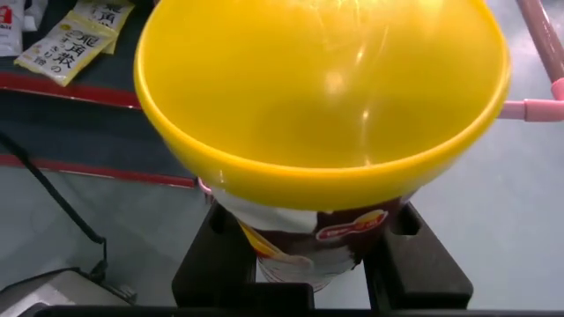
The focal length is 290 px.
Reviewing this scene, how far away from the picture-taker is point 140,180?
105.6cm

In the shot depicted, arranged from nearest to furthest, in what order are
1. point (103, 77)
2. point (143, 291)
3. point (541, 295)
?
point (103, 77) → point (143, 291) → point (541, 295)

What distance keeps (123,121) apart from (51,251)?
498 millimetres

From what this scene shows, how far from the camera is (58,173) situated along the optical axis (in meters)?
1.065

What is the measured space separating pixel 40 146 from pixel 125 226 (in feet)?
1.291

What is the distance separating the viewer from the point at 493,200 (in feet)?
4.654

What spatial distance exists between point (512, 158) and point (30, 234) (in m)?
2.188

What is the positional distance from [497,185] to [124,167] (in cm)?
169.6

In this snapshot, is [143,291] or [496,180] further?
[496,180]

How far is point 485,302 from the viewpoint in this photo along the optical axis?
1173 mm

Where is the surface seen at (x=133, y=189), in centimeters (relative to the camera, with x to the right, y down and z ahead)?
(-54.6, 11.3, 108.4)

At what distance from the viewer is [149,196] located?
42.62 inches

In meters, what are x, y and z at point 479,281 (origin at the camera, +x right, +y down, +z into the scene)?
(0.830, 0.508, 1.211)

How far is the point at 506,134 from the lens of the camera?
5.358ft

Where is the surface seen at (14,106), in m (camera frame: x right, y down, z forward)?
(-0.939, -0.190, 1.029)

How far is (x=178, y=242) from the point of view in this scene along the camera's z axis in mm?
1039

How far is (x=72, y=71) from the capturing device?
2.180ft

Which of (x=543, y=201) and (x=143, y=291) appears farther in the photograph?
(x=543, y=201)

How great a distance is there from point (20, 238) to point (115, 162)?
15.21 inches

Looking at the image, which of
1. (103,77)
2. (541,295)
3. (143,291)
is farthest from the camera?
(541,295)

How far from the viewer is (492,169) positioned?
1.497 metres

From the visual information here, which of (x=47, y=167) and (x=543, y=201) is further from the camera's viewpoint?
(x=543, y=201)

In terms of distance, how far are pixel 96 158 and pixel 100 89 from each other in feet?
1.376
